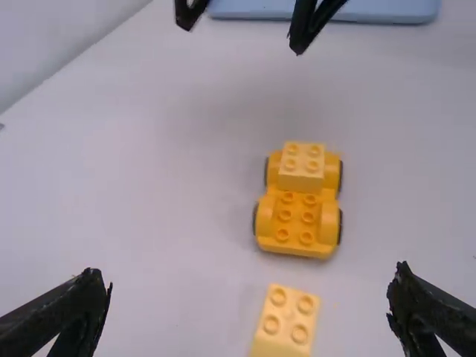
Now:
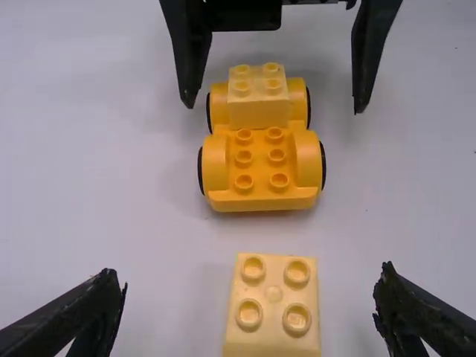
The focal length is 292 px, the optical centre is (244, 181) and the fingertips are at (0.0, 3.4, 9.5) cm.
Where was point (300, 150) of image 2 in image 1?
[324, 217]
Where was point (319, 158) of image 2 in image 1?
[336, 225]
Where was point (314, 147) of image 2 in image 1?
[334, 217]
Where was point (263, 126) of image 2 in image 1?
[303, 191]
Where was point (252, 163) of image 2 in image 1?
[290, 220]
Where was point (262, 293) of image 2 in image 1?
[282, 313]
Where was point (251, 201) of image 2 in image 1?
[285, 248]
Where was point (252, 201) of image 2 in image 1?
[286, 248]
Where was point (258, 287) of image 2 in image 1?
[280, 308]
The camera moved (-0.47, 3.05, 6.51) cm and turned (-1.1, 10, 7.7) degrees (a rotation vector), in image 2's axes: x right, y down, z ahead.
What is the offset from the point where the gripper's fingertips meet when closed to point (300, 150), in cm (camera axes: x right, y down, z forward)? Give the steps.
In image 1: (324, 217)
Lens distortion: small
Without the rotation = (324, 217) rotated by (1.1, -10, -7.7) degrees = (275, 203)
Parallax in y = 203 - 150 = 53 px
Pixels from centre = 203 - 181 = 22 px
Depth = (focal length * move down - pixels from centre * move ahead) / parallax = (292 * 3.05 - 22 * 6.51) / 53 = (890.6 - 143.22) / 53 = 747.38 / 53 = 14.1 cm
Right of the camera = (x - centre x) * depth / focal length = (300 - 244) * 14.1 / 292 = 2.7 cm
Down from the camera = (y - centre y) * depth / focal length = (150 - 181) * 14.1 / 292 = -1.5 cm
From the fingertips = (right, down, depth) - fingertips = (2.7, -1.5, 14.1) - (0.0, 3.4, 9.5) = (2.7, -4.9, 4.6) cm
Between the fingers? no
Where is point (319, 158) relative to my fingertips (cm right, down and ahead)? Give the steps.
In image 1: (336, 225)
Lens distortion: small
Without the rotation = (336, 225) rotated by (1.1, -10, -7.7) degrees = (287, 209)
Parallax in y = 209 - 158 = 51 px
Pixels from centre = 209 - 181 = 28 px
Depth = (focal length * move down - pixels from centre * move ahead) / parallax = (292 * 3.05 - 28 * 6.51) / 51 = (890.6 - 182.28) / 51 = 708.32 / 51 = 13.9 cm
Right of the camera = (x - centre x) * depth / focal length = (319 - 244) * 13.9 / 292 = 3.6 cm
Down from the camera = (y - centre y) * depth / focal length = (158 - 181) * 13.9 / 292 = -1.1 cm
From the fingertips = (right, down, depth) - fingertips = (3.6, -1.1, 13.9) - (0.0, 3.4, 9.5) = (3.6, -4.5, 4.4) cm
Between the fingers? no
